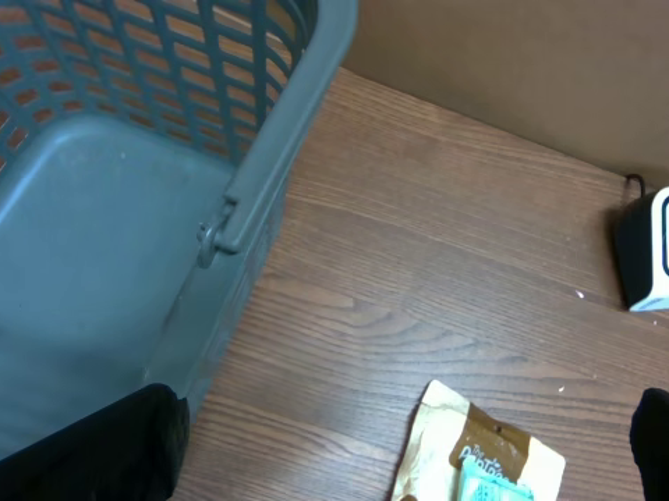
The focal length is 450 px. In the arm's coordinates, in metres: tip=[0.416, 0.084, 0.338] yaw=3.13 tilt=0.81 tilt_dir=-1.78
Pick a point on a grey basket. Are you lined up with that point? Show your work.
Grey basket: pixel (135, 103)
Going straight down, the gripper lands at: (318, 406)
Offset right in the picture ≈ -0.178 m
Offset up in the picture ≈ 0.246 m
Picture right, in the arm's axes = (cos(yaw), sin(yaw)) = (cos(3.13), sin(3.13)) = (-1.000, 0.012)
Picture up, in the arm's axes = (-sin(yaw), cos(yaw)) = (-0.012, -1.000)
Move = offset right * picture right + offset up * picture up = -0.178 * (-1.000, 0.012) + 0.246 * (-0.012, -1.000) = (0.175, -0.248) m
Goal = tip + move = (0.416, 0.084) + (0.175, -0.248) = (0.591, -0.164) m
Length of the move = sqrt(0.175^2 + (-0.248)^2) = 0.304 m
Lined up (within 0.02 m)? 0.304 >= 0.02, so no
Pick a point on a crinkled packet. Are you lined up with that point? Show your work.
Crinkled packet: pixel (457, 433)
Going straight down, the gripper lands at: (318, 406)
Offset right in the picture ≈ 0.127 m
Offset up in the picture ≈ -0.023 m
Picture right, in the arm's axes = (cos(yaw), sin(yaw)) = (cos(3.13), sin(3.13)) = (-1.000, 0.012)
Picture up, in the arm's axes = (-sin(yaw), cos(yaw)) = (-0.012, -1.000)
Move = offset right * picture right + offset up * picture up = 0.127 * (-1.000, 0.012) + (-0.023) * (-0.012, -1.000) = (-0.127, 0.025) m
Goal = tip + move = (0.416, 0.084) + (-0.127, 0.025) = (0.289, 0.109) m
Length of the move = sqrt((-0.127)^2 + 0.025^2) = 0.129 m
Lined up (within 0.02 m)? 0.129 >= 0.02, so no
